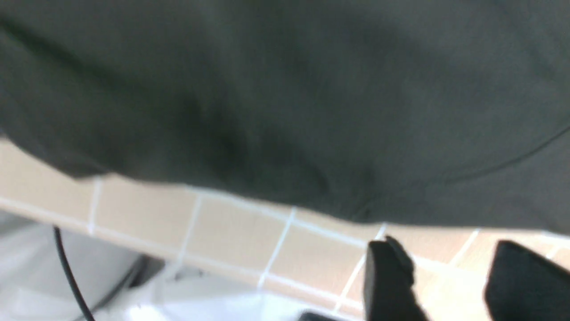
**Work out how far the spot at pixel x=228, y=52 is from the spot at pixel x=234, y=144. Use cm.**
4.2 centimeters

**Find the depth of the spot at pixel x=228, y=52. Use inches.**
6.7 inches

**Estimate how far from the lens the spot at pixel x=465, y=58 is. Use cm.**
17.2 centimeters

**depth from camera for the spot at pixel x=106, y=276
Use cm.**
35.2 centimeters

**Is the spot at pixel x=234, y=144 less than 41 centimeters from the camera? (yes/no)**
yes

